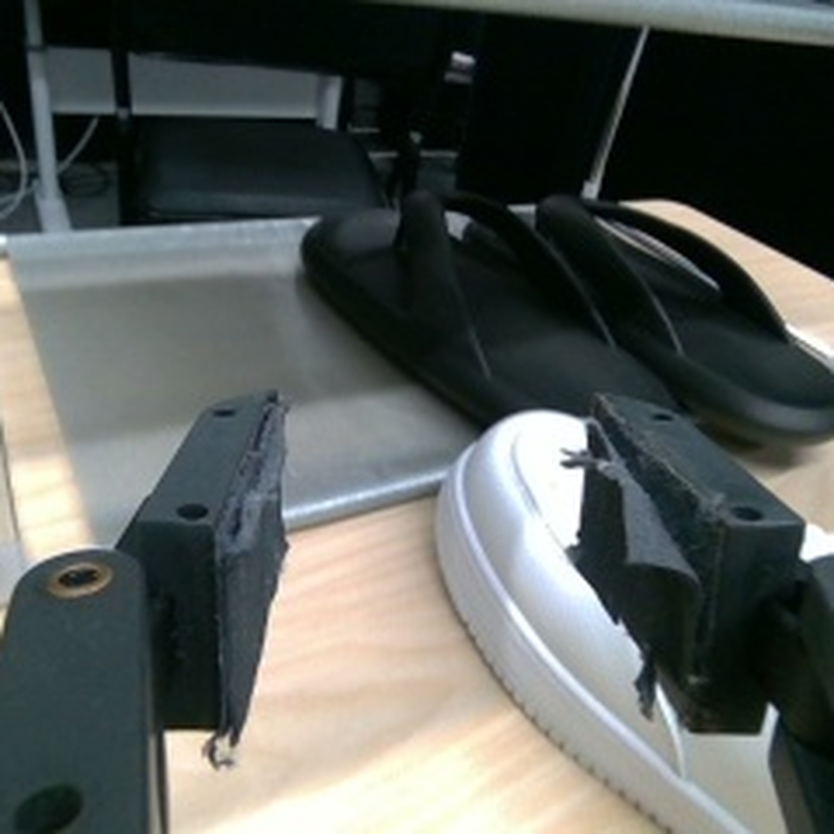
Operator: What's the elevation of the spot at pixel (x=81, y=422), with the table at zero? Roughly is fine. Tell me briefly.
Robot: The spot at pixel (x=81, y=422) is 0.00 m above the table.
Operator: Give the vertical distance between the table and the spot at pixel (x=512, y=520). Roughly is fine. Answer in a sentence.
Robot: Measured up from the table, the spot at pixel (x=512, y=520) is at 0.05 m.
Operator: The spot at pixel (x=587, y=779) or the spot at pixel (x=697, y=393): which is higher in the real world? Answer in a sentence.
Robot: Of the spot at pixel (x=587, y=779) and the spot at pixel (x=697, y=393), the spot at pixel (x=697, y=393) is higher.
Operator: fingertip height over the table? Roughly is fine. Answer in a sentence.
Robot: To bring its tips level with the table, the hand must descend 0.14 m.
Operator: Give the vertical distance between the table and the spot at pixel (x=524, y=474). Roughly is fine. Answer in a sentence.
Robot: Measured up from the table, the spot at pixel (x=524, y=474) is at 0.06 m.
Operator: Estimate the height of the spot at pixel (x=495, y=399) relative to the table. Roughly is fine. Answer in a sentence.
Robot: Measured up from the table, the spot at pixel (x=495, y=399) is at 0.03 m.
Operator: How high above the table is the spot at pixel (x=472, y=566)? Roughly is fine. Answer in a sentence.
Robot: Relative to the table, the height of the spot at pixel (x=472, y=566) is 0.03 m.
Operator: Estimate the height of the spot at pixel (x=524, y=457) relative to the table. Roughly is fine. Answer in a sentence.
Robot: Relative to the table, the height of the spot at pixel (x=524, y=457) is 0.06 m.
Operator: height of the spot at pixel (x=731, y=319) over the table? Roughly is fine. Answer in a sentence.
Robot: Measured up from the table, the spot at pixel (x=731, y=319) is at 0.04 m.
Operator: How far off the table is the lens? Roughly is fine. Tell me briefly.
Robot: The lens's height over the table is 0.21 m.
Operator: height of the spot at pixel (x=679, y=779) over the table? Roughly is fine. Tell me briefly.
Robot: The spot at pixel (x=679, y=779) is 0.03 m above the table.
